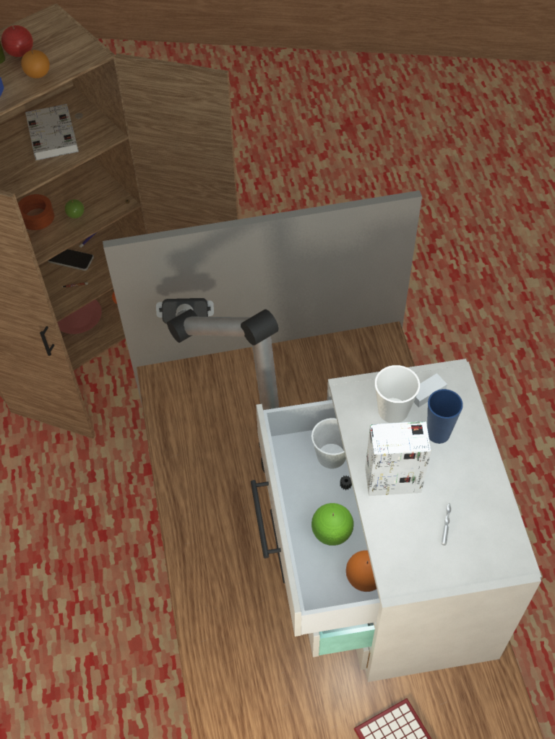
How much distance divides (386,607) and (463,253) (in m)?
2.29

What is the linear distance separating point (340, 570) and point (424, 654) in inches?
10.73

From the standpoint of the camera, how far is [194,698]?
2090 millimetres

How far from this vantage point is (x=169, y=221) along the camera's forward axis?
3.19 metres

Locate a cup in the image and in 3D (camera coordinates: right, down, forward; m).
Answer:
(328,444), at (0.108, 0.159, 2.086)

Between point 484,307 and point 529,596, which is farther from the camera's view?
point 484,307

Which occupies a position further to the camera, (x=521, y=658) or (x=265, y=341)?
(x=521, y=658)

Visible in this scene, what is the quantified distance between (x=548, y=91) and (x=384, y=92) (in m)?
0.72

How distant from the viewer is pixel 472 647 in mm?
2027

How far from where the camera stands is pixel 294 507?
200.7 centimetres

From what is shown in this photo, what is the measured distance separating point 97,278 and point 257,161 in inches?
41.78

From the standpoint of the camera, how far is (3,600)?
3.03 m

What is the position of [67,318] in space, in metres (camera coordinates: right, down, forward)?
(-0.775, -0.188, 3.628)

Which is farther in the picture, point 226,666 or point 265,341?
point 226,666

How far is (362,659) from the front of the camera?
80.54 inches

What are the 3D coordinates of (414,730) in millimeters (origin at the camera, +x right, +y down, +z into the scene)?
(283, 748, 2032)

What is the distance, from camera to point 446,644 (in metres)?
1.98

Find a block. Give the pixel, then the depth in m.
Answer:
(429, 388), 1.973 m

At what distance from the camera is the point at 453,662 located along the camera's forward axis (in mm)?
2088
